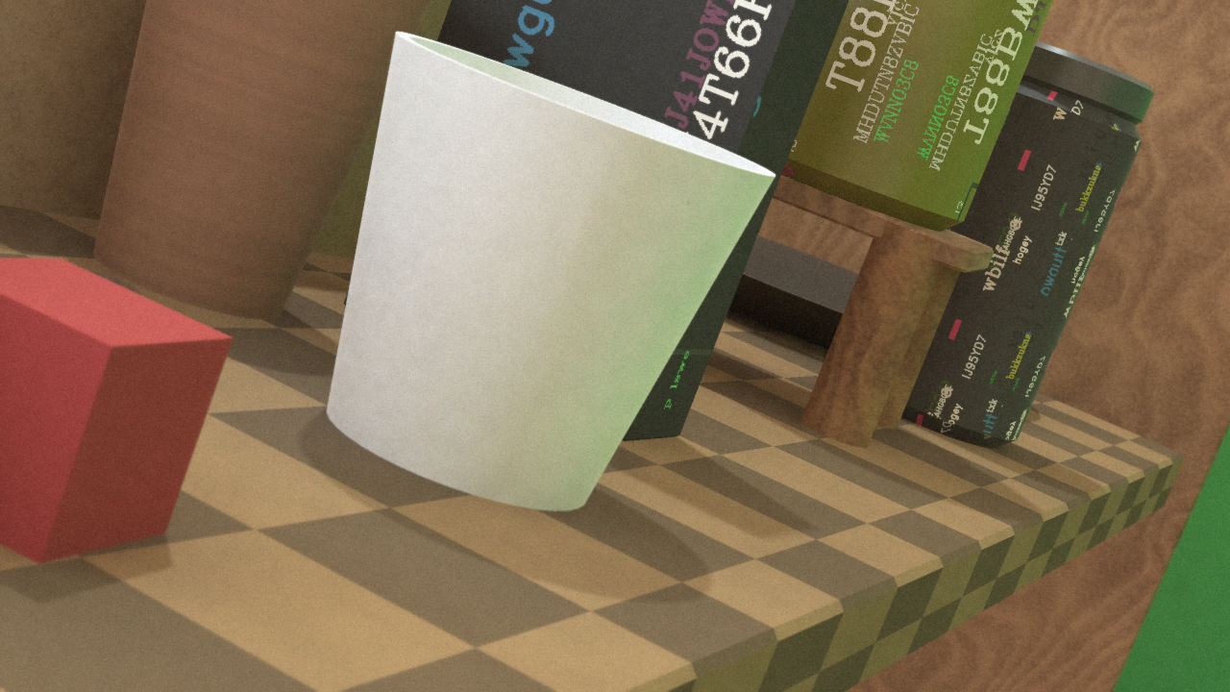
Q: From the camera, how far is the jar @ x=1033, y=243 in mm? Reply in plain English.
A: The depth is 711 mm.
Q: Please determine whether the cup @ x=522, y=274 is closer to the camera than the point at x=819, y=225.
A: Yes
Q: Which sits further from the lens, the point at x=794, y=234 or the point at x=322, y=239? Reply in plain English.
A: My answer is the point at x=794, y=234.
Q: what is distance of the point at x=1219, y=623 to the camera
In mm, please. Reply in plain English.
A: It's 3551 mm away.
